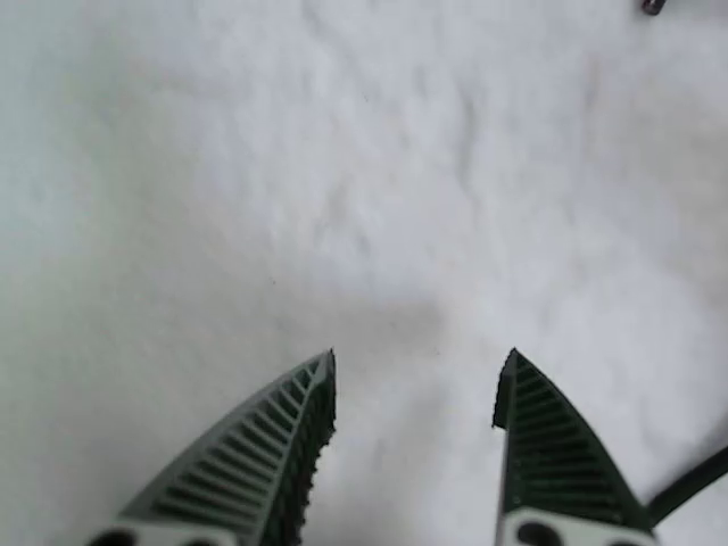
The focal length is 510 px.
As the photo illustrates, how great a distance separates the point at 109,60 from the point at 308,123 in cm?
7.0

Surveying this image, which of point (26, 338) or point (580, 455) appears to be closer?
point (580, 455)

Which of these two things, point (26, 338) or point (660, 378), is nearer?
point (660, 378)

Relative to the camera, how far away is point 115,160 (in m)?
0.167

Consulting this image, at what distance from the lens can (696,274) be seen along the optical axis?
0.135 metres

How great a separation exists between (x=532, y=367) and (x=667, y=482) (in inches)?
2.57

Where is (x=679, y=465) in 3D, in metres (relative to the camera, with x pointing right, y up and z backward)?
(0.085, -0.051, -0.138)

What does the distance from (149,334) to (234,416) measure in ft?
0.273

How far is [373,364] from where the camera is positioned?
6.04 inches

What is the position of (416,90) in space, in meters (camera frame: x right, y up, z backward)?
(0.015, 0.052, -0.146)

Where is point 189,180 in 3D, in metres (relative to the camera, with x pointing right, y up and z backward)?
(-0.055, 0.030, -0.162)

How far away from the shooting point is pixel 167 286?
165mm

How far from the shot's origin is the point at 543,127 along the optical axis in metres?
0.140

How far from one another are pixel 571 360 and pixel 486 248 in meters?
0.038

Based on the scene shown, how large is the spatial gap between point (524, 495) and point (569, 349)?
72 mm

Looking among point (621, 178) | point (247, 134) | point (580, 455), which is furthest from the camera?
point (247, 134)

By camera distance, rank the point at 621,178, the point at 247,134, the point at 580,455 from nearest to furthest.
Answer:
the point at 580,455, the point at 621,178, the point at 247,134

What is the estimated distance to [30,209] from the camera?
0.174 meters

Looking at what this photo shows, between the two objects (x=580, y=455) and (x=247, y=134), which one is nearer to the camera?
(x=580, y=455)

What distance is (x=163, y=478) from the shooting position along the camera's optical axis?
8.3cm

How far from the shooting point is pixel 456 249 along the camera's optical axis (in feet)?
0.482

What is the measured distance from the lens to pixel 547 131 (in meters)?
0.140
